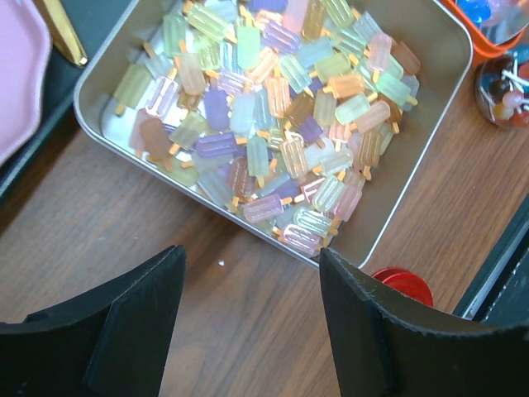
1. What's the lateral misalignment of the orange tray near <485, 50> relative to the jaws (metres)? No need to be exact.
Right: 0.16 metres
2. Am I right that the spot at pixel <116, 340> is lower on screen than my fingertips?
Yes
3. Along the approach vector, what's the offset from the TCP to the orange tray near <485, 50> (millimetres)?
About 139 millimetres
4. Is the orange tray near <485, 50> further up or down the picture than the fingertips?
Up
